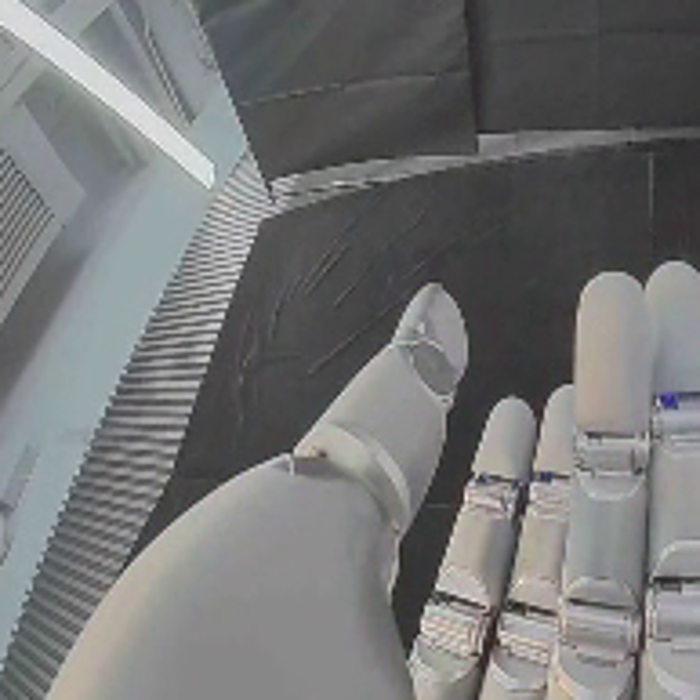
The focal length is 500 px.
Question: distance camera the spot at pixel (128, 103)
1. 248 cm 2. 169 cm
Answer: 2. 169 cm

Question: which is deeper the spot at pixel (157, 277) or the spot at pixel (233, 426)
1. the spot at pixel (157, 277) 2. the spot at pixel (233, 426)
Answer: 1. the spot at pixel (157, 277)

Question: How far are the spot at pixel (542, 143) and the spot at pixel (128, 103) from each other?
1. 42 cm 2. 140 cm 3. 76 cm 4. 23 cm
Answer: 2. 140 cm

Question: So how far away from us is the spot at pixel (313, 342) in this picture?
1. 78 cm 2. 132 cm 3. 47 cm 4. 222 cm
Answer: 2. 132 cm

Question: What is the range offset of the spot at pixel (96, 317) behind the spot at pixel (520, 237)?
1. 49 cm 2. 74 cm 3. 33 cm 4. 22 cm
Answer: 2. 74 cm

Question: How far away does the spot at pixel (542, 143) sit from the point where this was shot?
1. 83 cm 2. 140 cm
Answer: 2. 140 cm

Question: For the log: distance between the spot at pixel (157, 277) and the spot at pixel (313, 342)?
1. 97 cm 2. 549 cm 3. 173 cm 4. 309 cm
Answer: 1. 97 cm

